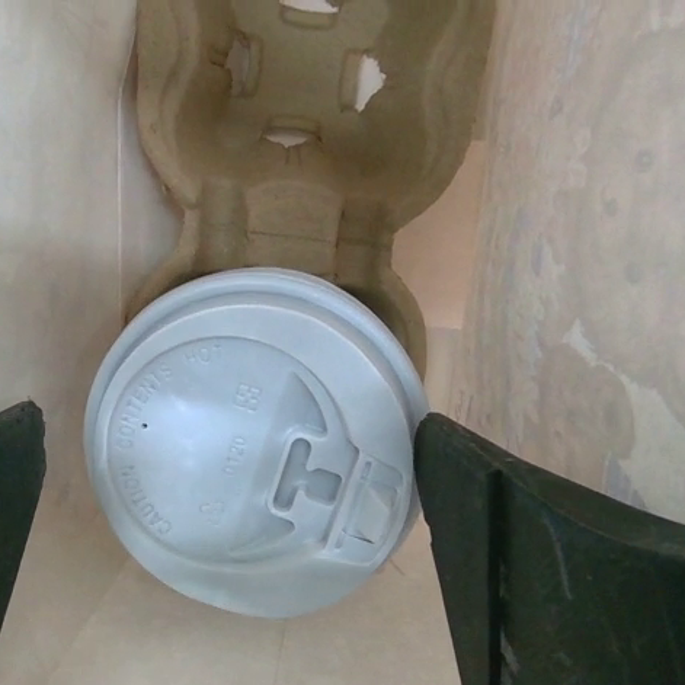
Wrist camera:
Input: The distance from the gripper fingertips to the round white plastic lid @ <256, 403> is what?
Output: Distance is 1.0 centimeters.
